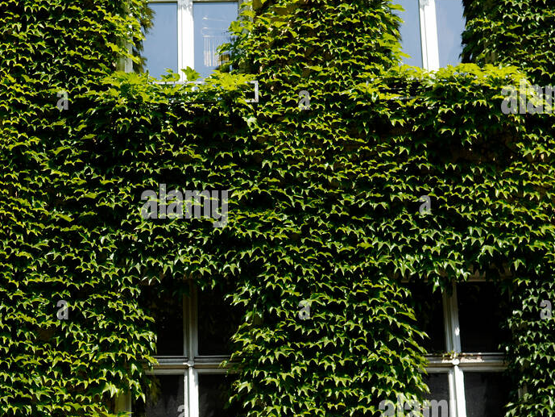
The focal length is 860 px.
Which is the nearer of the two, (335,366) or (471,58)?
(335,366)

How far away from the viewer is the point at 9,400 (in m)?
8.30

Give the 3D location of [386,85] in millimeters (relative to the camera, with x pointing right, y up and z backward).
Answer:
(1167, 1335, -9628)

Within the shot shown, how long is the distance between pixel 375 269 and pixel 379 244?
0.26 meters

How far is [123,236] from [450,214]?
345cm

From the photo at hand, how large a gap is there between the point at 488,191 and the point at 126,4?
4531mm

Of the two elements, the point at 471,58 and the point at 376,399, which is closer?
the point at 376,399

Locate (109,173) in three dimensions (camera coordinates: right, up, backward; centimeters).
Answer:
(-179, 37, -912)

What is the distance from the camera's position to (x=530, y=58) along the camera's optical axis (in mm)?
9948

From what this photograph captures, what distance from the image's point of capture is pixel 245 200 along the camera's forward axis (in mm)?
9199

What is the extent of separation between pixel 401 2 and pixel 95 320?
5.27 metres

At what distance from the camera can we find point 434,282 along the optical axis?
9.15 m

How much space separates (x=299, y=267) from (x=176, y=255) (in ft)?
4.21

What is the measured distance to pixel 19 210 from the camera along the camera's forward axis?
884cm

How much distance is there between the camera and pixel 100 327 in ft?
28.4

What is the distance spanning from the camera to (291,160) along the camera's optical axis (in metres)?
9.33

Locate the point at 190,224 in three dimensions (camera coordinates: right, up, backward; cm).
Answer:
(-92, -17, -905)

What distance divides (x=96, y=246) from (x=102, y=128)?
1.31m

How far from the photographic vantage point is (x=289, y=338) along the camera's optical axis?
8.85m

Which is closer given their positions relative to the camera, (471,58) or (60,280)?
(60,280)

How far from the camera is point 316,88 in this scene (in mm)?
9609
